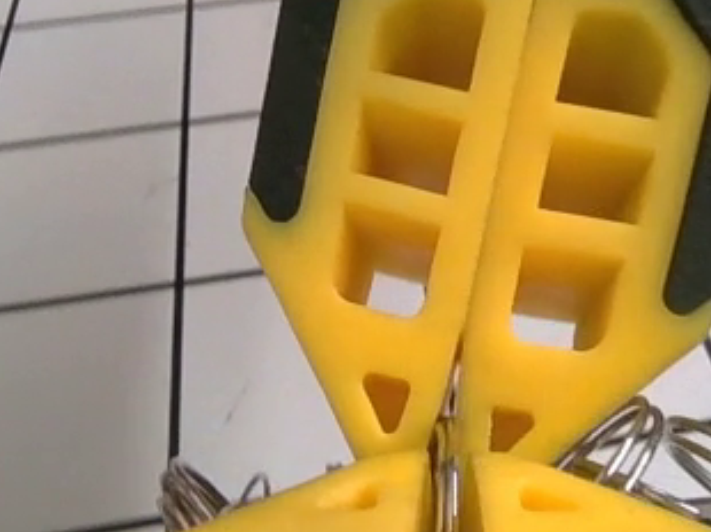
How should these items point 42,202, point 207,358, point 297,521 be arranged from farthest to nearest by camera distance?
1. point 42,202
2. point 207,358
3. point 297,521

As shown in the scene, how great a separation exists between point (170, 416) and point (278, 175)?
26.2 cm

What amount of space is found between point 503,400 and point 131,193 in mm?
347

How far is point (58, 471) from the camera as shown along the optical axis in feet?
1.097

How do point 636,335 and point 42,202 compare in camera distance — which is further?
point 42,202

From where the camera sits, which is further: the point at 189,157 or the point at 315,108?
the point at 189,157

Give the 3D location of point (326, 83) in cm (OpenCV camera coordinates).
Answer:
(-0.3, -1.9, 9.4)

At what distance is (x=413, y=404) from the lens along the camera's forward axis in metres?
0.096

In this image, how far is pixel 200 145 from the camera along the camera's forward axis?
435mm

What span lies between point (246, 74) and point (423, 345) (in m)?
0.392

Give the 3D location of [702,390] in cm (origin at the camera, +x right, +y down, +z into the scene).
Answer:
(12.7, 4.6, 32.7)

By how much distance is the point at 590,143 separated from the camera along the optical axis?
91mm

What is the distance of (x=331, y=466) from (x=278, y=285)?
23.8 centimetres

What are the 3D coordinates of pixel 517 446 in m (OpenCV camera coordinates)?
(0.017, 0.019, 0.096)

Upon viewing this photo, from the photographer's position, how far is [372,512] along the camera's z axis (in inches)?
3.15

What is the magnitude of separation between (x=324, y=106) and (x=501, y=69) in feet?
0.062

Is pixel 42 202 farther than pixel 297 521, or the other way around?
pixel 42 202

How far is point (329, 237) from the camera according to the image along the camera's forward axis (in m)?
0.096

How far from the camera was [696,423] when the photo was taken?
311mm

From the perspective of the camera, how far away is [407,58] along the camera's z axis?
0.101 m

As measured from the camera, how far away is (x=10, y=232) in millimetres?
409

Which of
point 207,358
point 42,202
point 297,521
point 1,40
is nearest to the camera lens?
point 297,521
